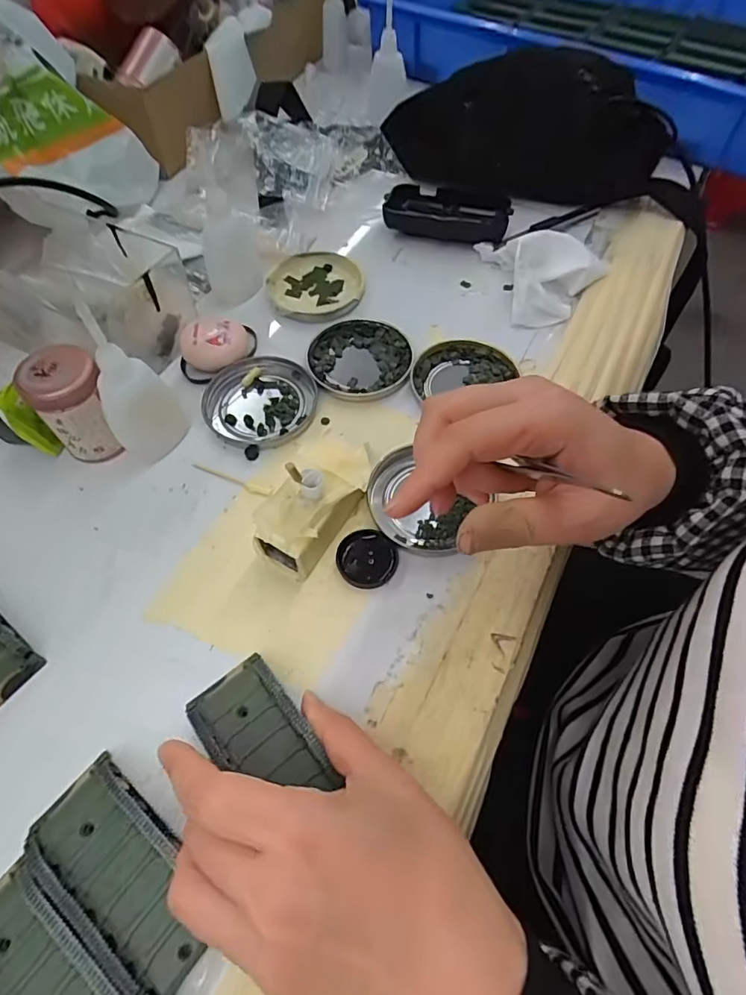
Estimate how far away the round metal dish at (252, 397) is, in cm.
37.0
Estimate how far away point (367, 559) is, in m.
0.302
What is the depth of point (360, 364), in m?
0.386
